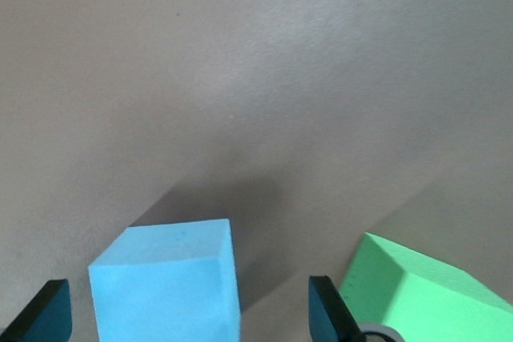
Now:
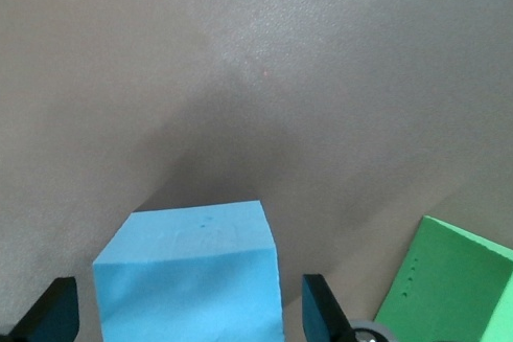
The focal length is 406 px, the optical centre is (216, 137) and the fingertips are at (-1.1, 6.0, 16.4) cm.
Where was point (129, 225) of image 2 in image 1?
[123, 237]
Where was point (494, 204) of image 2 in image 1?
[425, 223]
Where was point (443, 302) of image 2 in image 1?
[365, 303]
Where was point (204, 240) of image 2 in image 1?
[173, 250]
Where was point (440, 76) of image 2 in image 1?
[375, 118]
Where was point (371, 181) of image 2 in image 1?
[320, 204]
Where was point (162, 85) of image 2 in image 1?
[151, 126]
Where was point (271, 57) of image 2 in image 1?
[236, 103]
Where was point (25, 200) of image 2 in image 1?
[47, 216]
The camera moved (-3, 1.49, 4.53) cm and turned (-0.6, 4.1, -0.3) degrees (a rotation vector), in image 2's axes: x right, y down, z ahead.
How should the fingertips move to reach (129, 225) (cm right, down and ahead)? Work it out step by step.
Match in image 1: (123, 237)
Lens distortion: small
With the camera's turn undone = (123, 237) rotated by (0.6, -4.1, 0.3) degrees = (92, 234)
Shift in x = 92 - 129 = -37 px
Pixels from centre = 92 - 216 = -124 px
Depth = (focal length × move right - pixels from centre × move ahead) / shift = (406 × (-3) - (-124) × 4.53) / (-37) = (-1218 - (-561.72)) / (-37) = -656.28 / (-37) = 17.7 cm
Right of the camera = (x - centre x) × depth / focal length = (129 - 216) × 17.7 / 406 = -3.8 cm
Down from the camera = (y - centre y) × depth / focal length = (225 - 137) × 17.7 / 406 = 3.8 cm
Offset = (right, down, depth) - fingertips = (-3.8, 3.8, 17.7) - (-1.1, 6.0, 16.4) = (-2.7, -2.2, 1.3) cm
Between the fingers? no
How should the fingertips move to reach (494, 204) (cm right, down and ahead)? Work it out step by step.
Match in image 1: (425, 223)
Lens distortion: small
With the camera's turn undone = (425, 223) rotated by (0.6, -4.1, 0.3) degrees = (389, 217)
Shift in x = 389 - 494 = -105 px
Pixels from centre = 389 - 216 = 173 px
Depth = (focal length × move right - pixels from centre × move ahead) / shift = (406 × (-3) - 173 × 4.53) / (-105) = (-1218 - 783.69) / (-105) = -2001.69 / (-105) = 19.1 cm
Right of the camera ≈ 13.3 cm
Down from the camera ≈ 3.2 cm
Offset = (right, down, depth) - fingertips = (13.3, 3.2, 19.1) - (-1.1, 6.0, 16.4) = (14.4, -2.8, 2.7) cm
Between the fingers? no
